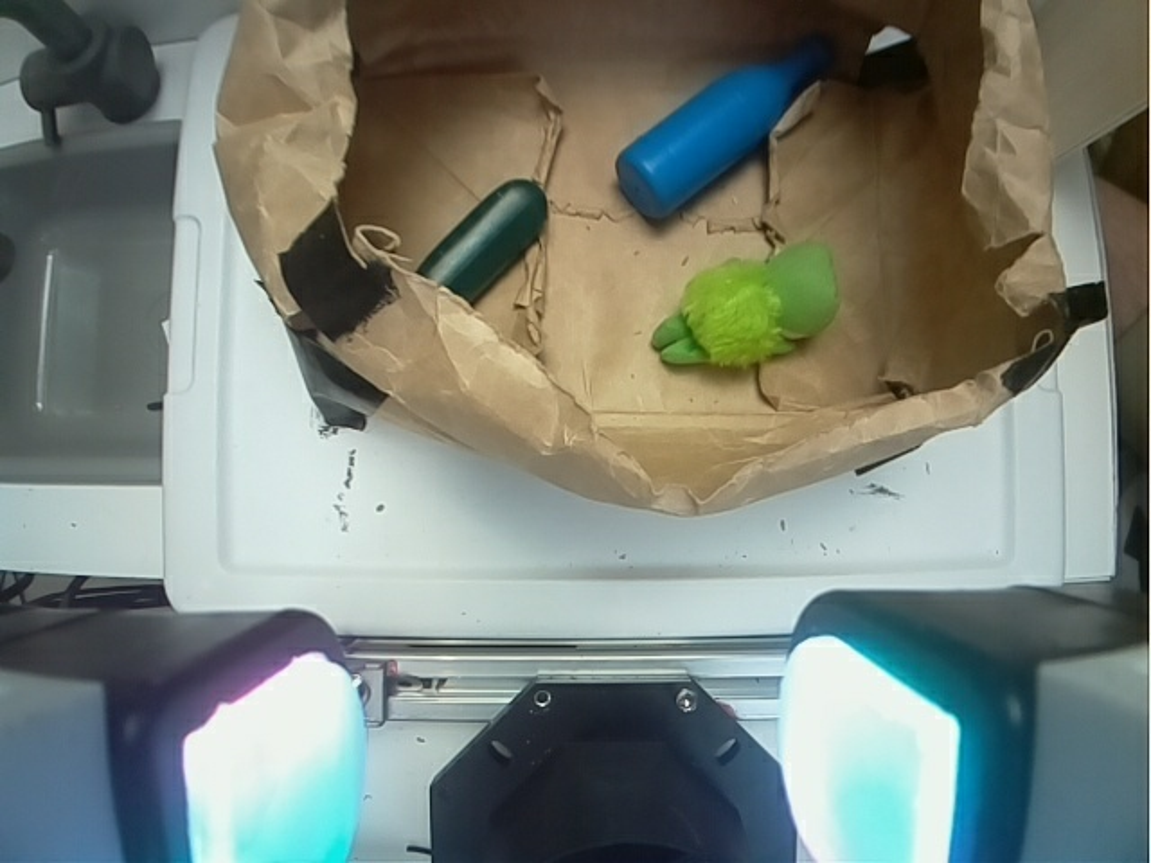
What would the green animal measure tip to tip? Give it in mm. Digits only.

74

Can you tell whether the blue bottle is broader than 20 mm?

yes

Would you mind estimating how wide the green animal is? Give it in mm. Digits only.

44

